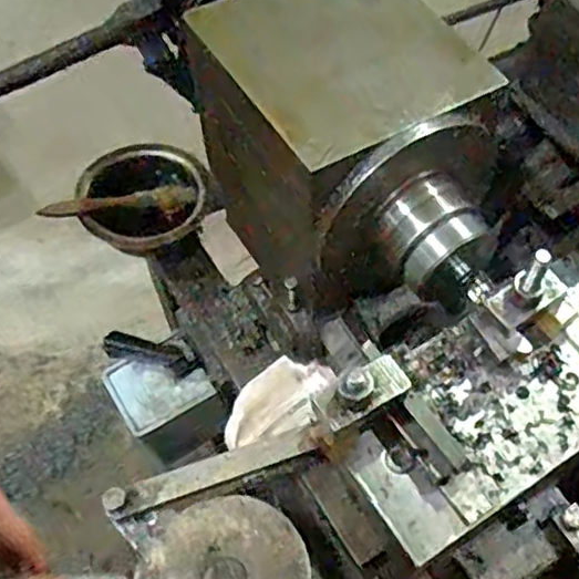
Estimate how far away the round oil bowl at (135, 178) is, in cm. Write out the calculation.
Edge pixels: (74, 196), (217, 196)
Physical span: about 14.9 cm
Apparent span = 217 - 74 = 143 px
Focal length: about 680 px
Depth = focal length * physical span / apparent span = 680 * 14.9 / 143 = 70.9 cm
